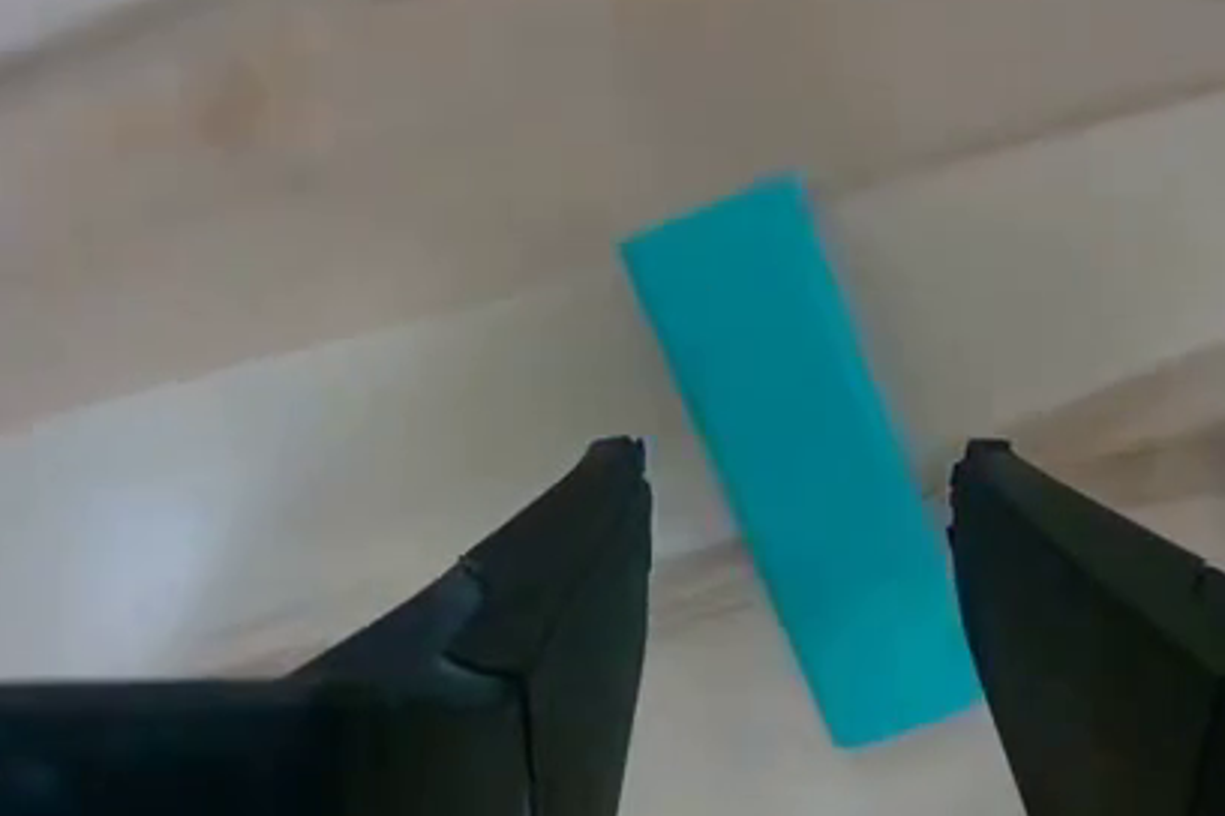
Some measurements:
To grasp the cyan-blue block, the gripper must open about 0.9 inches.
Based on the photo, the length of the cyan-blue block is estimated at 3.0 inches.
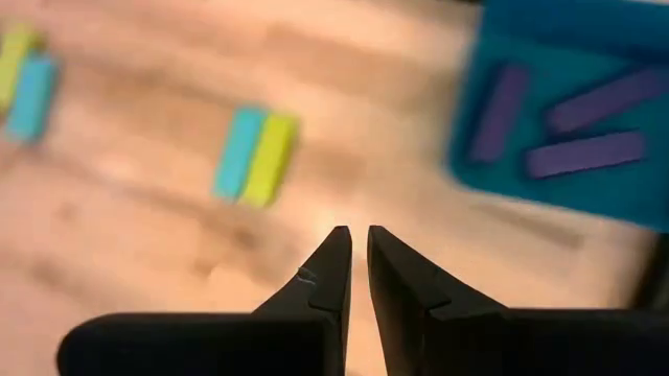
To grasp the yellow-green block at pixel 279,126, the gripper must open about 1.0 inches.
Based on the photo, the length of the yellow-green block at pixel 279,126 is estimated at 3.0 inches.
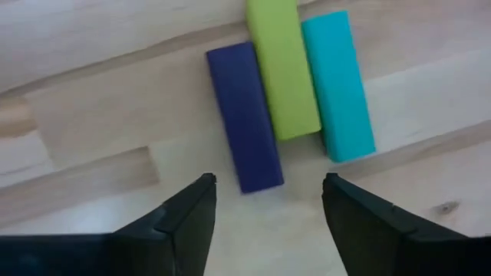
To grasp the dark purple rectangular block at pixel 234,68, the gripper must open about 0.9 inches.
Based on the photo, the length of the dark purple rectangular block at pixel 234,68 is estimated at 2.9 inches.
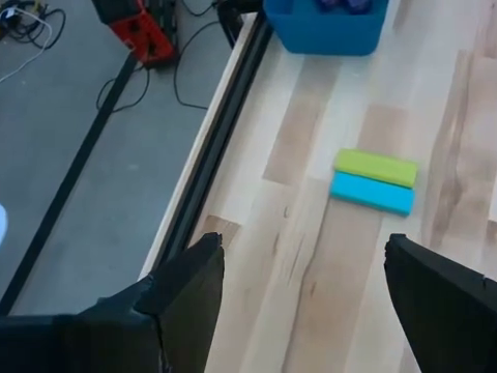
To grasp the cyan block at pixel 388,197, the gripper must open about 1.0 inches.
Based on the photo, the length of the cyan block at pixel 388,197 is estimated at 3.0 inches.
